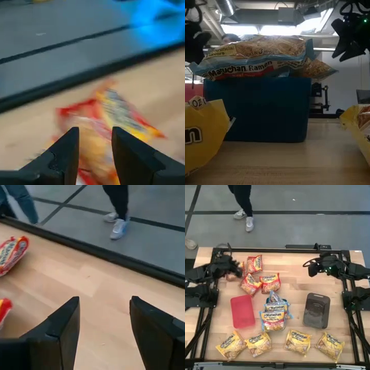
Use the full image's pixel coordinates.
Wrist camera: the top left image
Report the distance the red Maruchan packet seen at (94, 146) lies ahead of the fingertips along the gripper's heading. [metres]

0.126

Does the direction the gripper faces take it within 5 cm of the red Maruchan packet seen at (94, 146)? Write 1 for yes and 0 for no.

0

